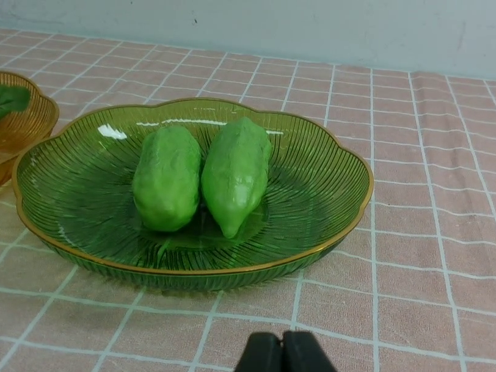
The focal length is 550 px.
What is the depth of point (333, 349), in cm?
31.5
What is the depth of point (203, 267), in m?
0.364
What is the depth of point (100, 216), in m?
0.401
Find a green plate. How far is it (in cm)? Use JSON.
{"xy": [73, 171], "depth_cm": 42.4}
